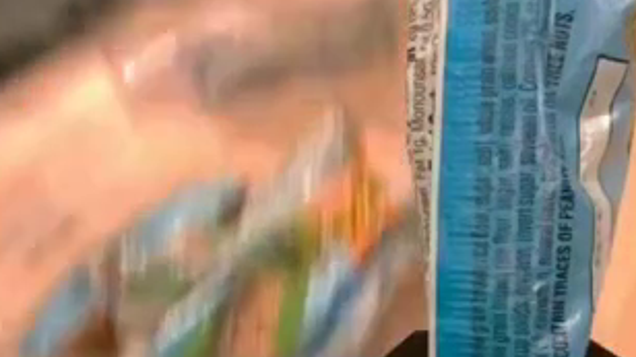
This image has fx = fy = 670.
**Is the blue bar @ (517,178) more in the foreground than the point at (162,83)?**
Yes

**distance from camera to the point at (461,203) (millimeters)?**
The camera is 77 millimeters from the point at (461,203).

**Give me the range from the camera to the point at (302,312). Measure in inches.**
Its depth is about 9.7 inches.

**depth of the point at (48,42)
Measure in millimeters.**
Approximately 493 millimeters.

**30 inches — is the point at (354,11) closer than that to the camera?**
Yes

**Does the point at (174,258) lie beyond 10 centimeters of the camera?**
Yes

